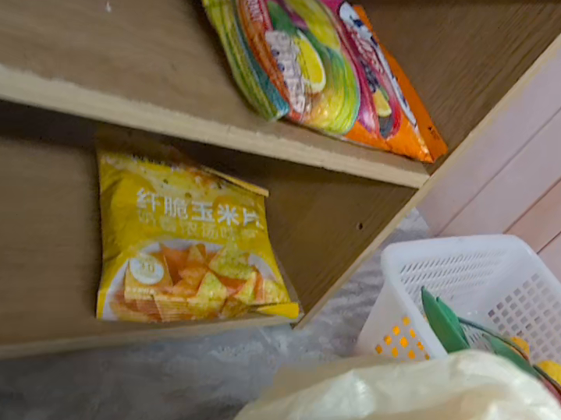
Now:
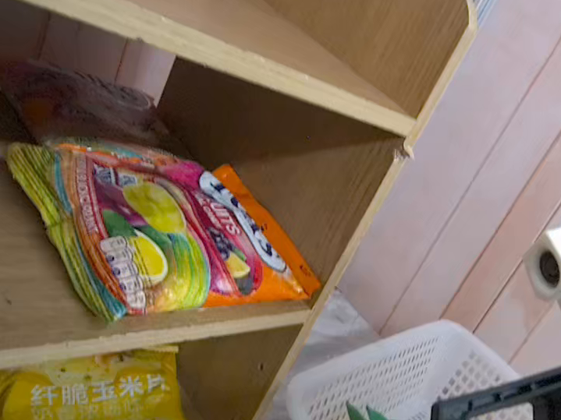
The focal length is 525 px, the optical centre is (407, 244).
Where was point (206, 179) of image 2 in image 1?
[346, 10]
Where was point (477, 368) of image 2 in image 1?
[537, 290]
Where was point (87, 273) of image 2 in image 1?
[248, 63]
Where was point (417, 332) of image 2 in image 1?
[486, 239]
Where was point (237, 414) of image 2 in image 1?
[325, 269]
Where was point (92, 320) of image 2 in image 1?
[250, 112]
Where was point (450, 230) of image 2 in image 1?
[529, 149]
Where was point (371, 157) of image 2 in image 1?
[538, 20]
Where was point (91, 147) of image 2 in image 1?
out of view
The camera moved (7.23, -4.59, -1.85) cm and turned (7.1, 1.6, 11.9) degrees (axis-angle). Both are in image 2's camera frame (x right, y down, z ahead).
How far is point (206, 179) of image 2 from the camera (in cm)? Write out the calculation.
Same point in image 1: (346, 10)
Lens distortion: small, but non-square pixels can throw off triangulation
Depth ≈ 38.9 cm
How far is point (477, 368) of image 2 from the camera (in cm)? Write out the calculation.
Same point in image 1: (537, 290)
Lens distortion: small, but non-square pixels can throw off triangulation
Depth ≈ 67.5 cm
